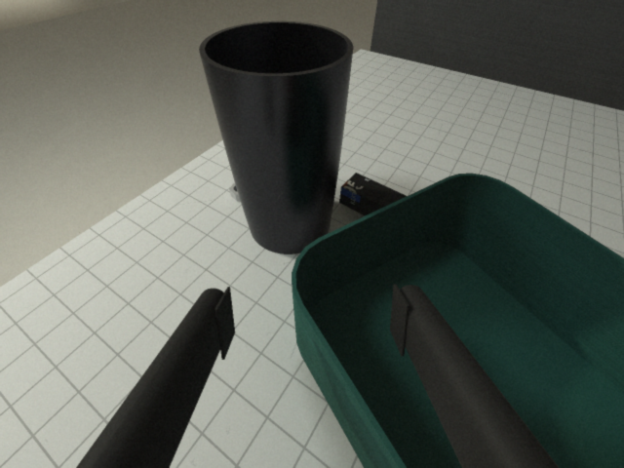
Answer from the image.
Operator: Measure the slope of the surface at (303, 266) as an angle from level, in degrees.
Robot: 89
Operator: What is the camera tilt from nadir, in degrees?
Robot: 39
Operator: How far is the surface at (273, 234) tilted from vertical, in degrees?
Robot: 3
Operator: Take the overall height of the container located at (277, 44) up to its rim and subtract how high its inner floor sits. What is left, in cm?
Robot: 12.9
